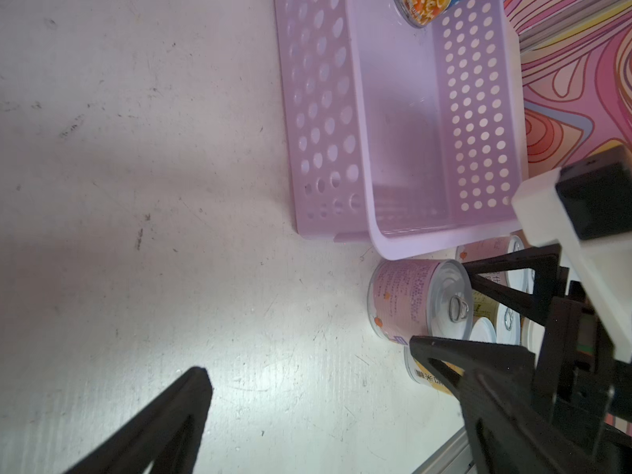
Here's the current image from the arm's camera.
In camera coordinates, the pink-labelled can at x=400, y=299 has a depth of 21 cm.
In this image, the depth of point x=426, y=323 is roughly 19 cm.
The straight-line distance between the pink-labelled can at x=400, y=299 and point x=164, y=385 is 16 cm.
Straight-line distance, point x=221, y=111 to point x=507, y=268: 26 cm.
